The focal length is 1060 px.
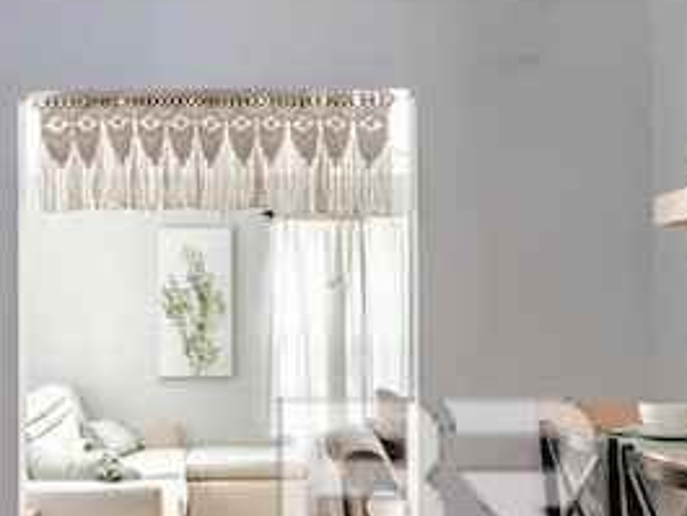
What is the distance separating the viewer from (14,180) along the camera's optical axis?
10.8ft

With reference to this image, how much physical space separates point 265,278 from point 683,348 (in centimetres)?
412

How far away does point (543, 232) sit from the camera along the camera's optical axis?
3.55 m

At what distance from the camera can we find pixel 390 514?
4735 mm

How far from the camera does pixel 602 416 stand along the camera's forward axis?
3.53 metres

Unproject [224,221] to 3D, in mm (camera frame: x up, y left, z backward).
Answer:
(245, 813, -7183)

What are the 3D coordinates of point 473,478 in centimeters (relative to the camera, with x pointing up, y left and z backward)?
(-71, -41, -348)

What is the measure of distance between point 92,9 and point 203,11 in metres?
0.36

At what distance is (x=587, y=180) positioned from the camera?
141 inches

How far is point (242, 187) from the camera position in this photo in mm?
4668

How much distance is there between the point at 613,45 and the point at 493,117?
446 mm

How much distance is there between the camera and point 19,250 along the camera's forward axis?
3.28m

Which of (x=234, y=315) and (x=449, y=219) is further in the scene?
(x=234, y=315)

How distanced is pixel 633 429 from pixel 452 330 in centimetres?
64

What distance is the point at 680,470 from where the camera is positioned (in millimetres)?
2246

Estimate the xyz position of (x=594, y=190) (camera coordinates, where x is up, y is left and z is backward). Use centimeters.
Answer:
(21, -79, -358)

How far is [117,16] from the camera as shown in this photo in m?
3.37

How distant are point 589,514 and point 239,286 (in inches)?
166

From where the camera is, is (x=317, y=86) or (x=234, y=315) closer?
(x=317, y=86)

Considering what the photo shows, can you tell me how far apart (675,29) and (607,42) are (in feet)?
0.69

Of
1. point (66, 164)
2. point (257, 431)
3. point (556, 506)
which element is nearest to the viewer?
point (556, 506)

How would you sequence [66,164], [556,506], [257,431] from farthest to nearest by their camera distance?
[257,431] > [66,164] > [556,506]

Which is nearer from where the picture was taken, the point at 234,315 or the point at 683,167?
the point at 683,167
